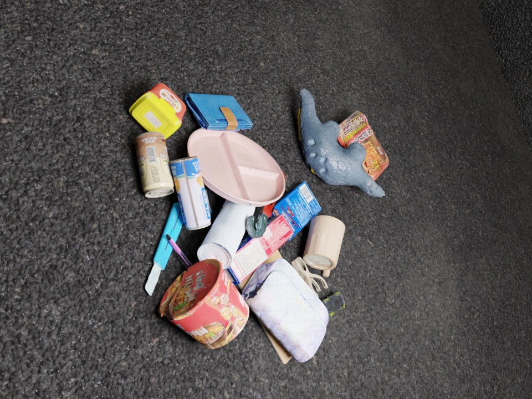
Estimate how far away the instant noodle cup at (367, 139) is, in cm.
142.8
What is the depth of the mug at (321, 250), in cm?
120.9
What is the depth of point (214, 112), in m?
1.108
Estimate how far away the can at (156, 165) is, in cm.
96.7
